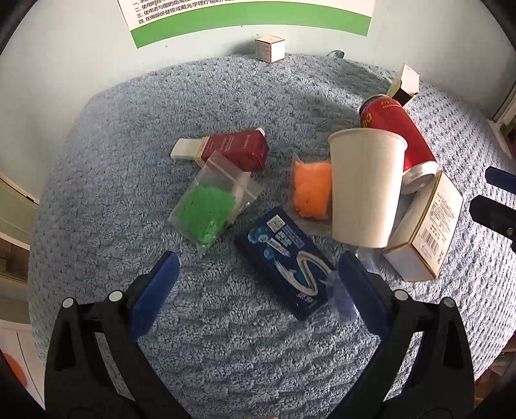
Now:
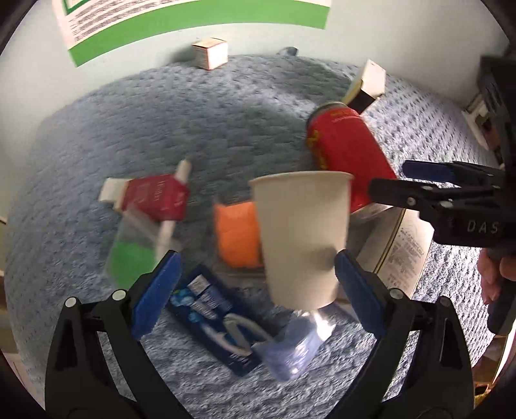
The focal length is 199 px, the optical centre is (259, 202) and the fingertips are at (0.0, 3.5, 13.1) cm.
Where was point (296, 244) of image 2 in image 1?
[362, 190]
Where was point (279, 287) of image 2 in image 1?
[346, 226]
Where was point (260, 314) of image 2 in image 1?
[326, 257]
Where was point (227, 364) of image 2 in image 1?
[293, 305]
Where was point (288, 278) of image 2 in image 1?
[354, 218]
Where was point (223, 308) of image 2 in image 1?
[296, 245]
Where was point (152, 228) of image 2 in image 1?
[236, 173]
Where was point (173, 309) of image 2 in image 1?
[247, 249]
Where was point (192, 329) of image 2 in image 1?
[264, 267]
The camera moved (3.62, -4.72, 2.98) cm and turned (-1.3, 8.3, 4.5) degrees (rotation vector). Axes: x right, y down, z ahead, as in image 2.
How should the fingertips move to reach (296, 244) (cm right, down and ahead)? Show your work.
In image 1: (362, 190)
Lens distortion: too large to triangulate
Depth by eye ≈ 10.7 cm
Right of the camera ≈ 2.1 cm
Down from the camera ≈ 2.4 cm
From the fingertips = (right, down, depth) - fingertips = (2.1, 2.4, 10.7) - (0.0, 3.5, 13.1) = (2.1, -1.1, -2.4) cm
If I closed now, would that point be between the fingertips? maybe
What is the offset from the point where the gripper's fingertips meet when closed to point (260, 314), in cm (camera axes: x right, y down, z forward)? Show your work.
In image 1: (326, 257)
Lens distortion: too large to triangulate
Depth by eye ≈ 14.5 cm
Right of the camera ≈ 0.1 cm
Down from the camera ≈ 9.2 cm
From the fingertips = (right, down, depth) - fingertips = (0.1, 9.2, 14.5) - (0.0, 3.5, 13.1) = (0.1, 5.7, 1.4) cm
If I closed now, would that point be between the fingertips? no
